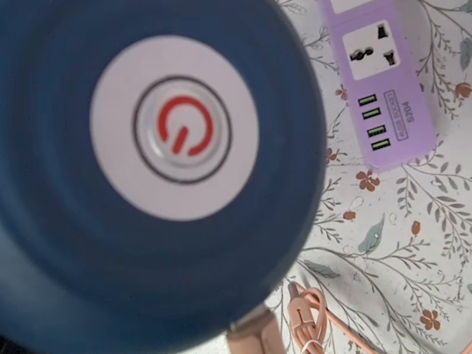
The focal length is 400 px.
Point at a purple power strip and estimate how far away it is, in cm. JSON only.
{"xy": [367, 36], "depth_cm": 29.1}
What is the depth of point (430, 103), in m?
0.306
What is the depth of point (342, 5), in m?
0.297
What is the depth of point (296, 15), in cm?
33.6
